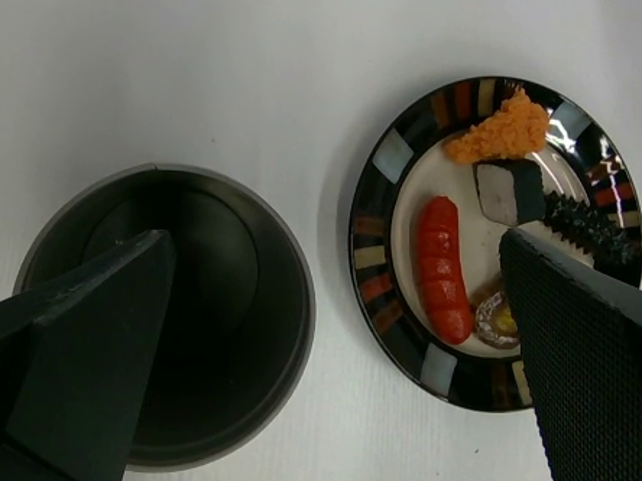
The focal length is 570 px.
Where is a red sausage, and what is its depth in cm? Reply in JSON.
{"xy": [441, 269], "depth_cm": 35.6}
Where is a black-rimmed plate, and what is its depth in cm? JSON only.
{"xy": [367, 243], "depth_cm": 35.4}
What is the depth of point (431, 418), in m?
0.380
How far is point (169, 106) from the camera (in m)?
0.351
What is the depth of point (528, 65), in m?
0.421
